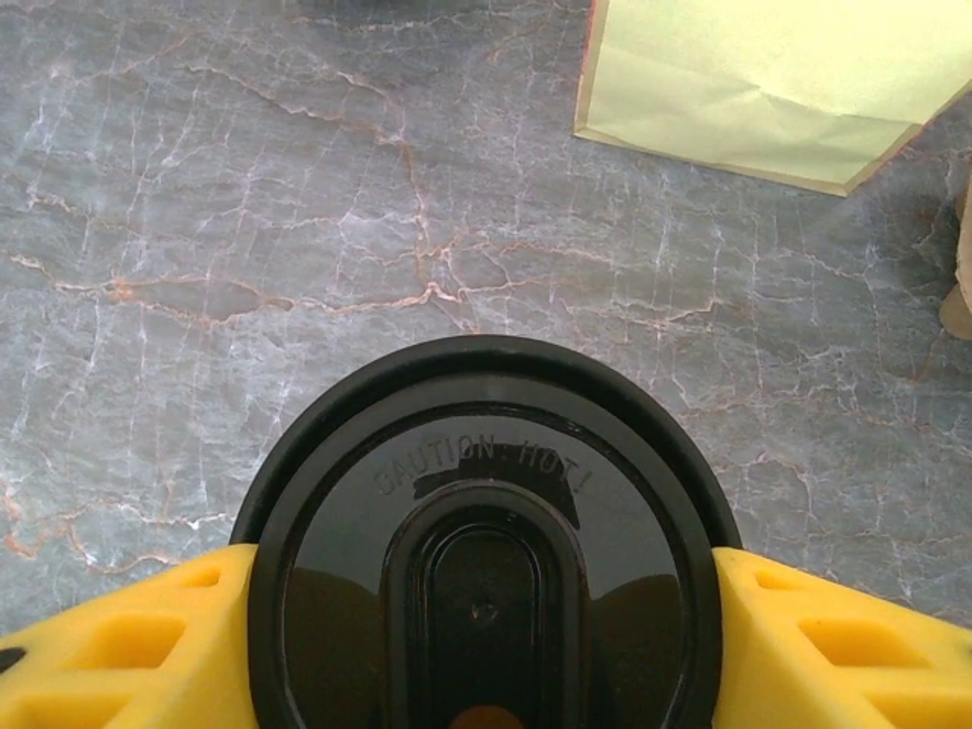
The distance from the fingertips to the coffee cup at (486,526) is 1.2 cm.
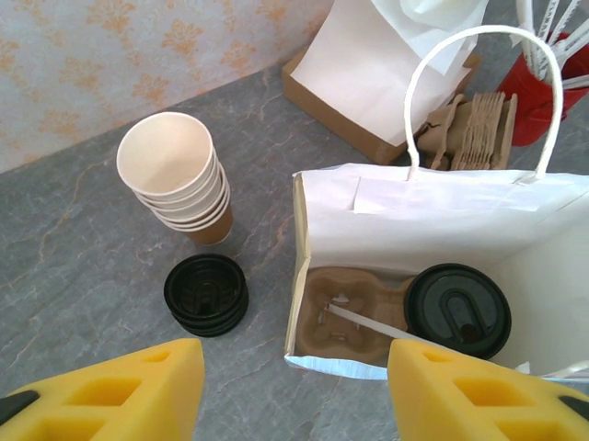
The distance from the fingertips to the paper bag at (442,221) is 22.3 cm.
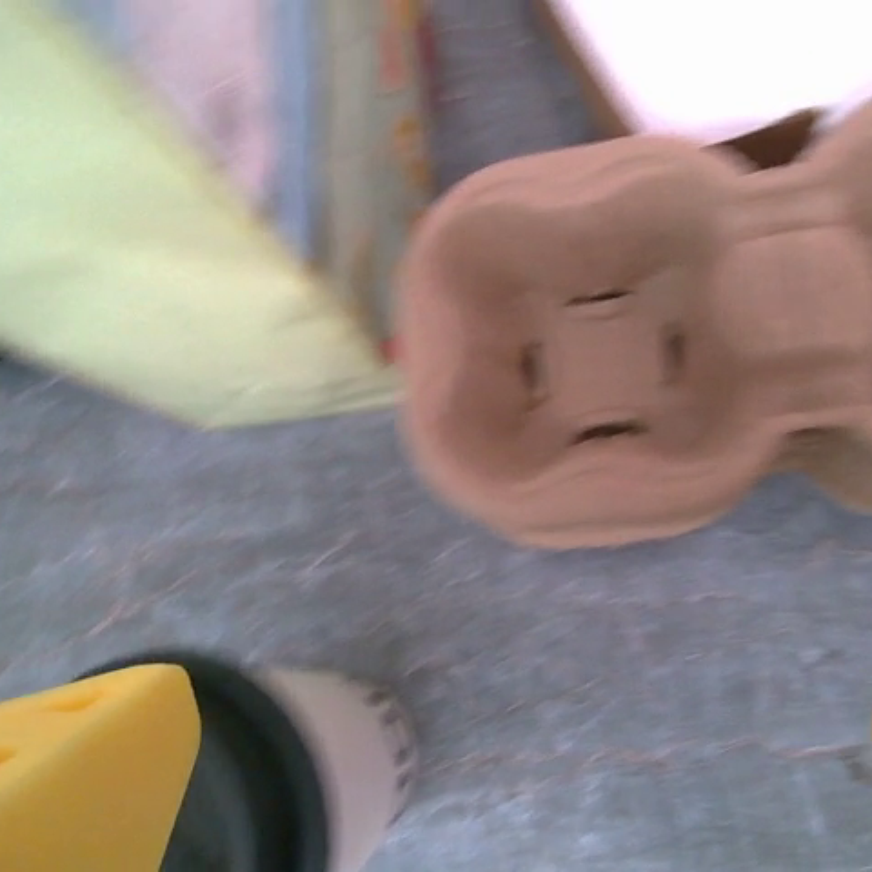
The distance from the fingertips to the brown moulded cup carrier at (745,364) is 11.3 cm.
